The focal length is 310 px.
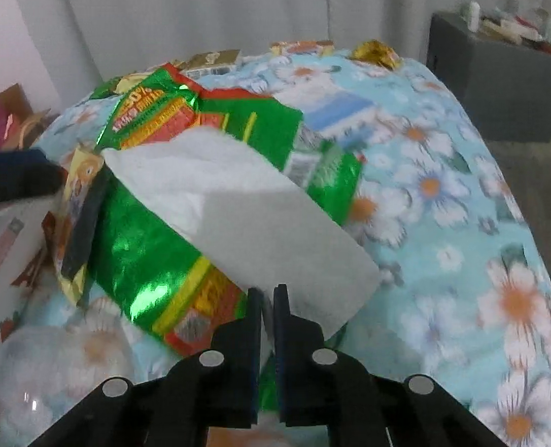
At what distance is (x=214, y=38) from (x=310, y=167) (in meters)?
0.980

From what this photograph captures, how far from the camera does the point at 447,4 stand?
2.708 feet

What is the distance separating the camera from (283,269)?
136 mm

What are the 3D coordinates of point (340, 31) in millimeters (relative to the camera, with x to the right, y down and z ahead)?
(222, -642, 891)

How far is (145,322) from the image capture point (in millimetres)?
161

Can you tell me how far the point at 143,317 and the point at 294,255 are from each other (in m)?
0.096

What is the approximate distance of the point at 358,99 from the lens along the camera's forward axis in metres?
0.238

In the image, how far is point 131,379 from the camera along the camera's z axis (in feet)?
0.463

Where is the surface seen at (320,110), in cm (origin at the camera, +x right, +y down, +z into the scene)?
(3.6, -8.8, 23.1)

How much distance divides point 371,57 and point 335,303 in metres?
0.339

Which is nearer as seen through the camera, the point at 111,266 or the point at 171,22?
the point at 111,266

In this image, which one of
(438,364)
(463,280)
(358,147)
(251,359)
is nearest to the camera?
(251,359)

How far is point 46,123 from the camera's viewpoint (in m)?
0.815

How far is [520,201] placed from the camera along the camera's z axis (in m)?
0.770

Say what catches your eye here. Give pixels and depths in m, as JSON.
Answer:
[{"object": "matt white paper tissue", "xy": [247, 212], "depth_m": 0.145}, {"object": "glossy foil snack bag", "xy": [146, 252], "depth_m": 0.175}]

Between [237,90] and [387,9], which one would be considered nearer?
[237,90]

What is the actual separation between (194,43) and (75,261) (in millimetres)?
1002

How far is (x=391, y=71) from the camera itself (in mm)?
330
